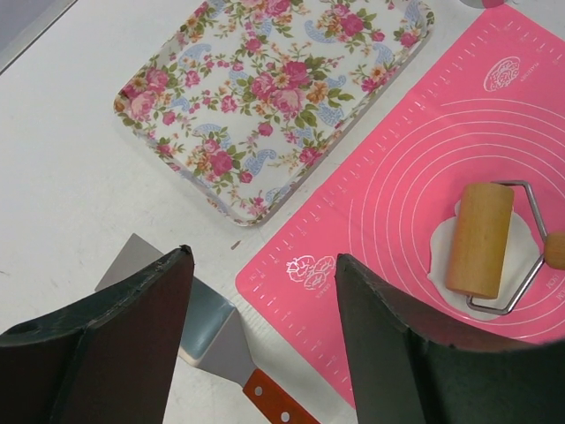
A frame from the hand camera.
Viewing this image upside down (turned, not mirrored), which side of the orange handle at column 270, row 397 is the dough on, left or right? left
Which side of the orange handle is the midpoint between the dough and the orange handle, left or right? right
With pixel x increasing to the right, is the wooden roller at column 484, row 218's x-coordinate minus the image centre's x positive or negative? positive
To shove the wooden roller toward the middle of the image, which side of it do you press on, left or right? right
